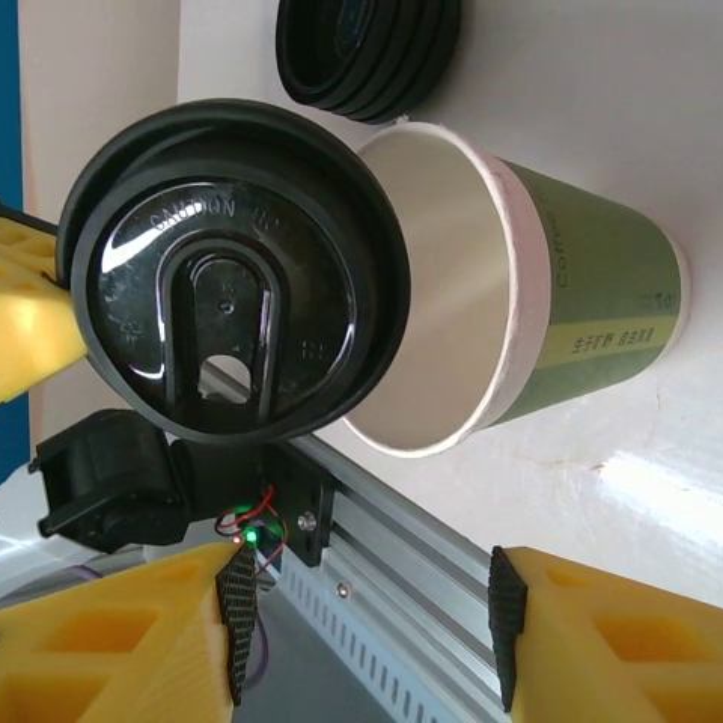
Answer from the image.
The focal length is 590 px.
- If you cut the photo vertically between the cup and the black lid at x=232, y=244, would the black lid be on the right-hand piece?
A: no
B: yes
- A: no
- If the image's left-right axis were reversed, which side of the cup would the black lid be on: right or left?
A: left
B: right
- B: right
